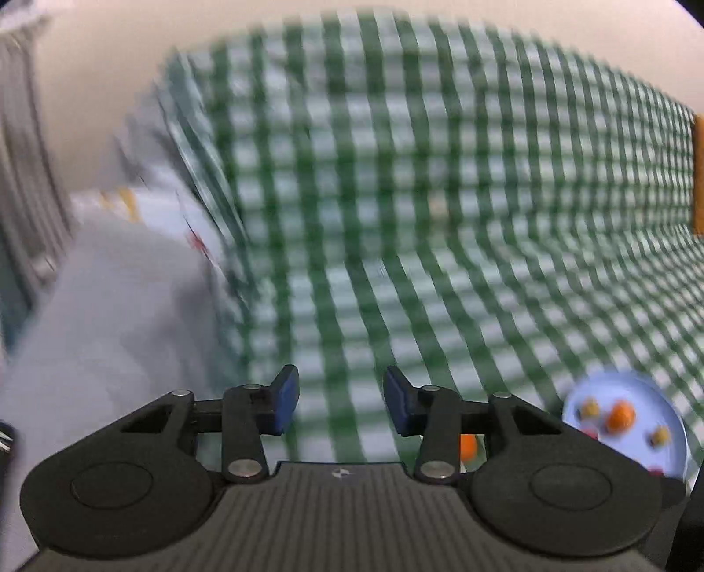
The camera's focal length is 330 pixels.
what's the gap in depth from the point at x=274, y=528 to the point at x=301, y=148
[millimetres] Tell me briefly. Looks like 416 mm.
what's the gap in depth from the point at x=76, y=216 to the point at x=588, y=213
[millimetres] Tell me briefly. Looks like 279 mm.
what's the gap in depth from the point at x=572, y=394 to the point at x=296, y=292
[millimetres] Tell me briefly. Looks like 211 mm.
